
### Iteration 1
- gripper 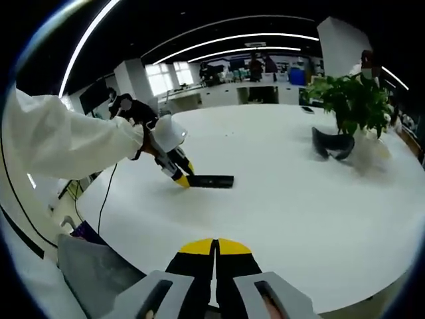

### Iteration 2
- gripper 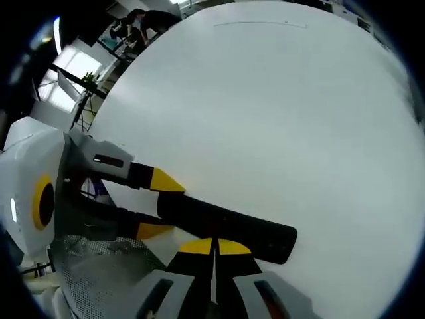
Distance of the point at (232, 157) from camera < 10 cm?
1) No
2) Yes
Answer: 1
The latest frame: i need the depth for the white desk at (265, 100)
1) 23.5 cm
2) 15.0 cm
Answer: 2
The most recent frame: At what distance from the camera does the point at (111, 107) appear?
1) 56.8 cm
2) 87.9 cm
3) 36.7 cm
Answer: 3
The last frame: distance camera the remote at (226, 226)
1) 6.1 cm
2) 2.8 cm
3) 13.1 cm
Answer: 3
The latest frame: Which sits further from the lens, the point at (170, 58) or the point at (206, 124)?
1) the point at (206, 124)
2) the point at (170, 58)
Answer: 2
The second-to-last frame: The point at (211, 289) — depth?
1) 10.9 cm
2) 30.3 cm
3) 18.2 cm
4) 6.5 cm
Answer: 3
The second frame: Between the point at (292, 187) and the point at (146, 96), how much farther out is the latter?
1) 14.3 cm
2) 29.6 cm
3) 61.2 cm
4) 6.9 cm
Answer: 1
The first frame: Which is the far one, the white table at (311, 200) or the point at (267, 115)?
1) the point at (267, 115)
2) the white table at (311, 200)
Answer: 1
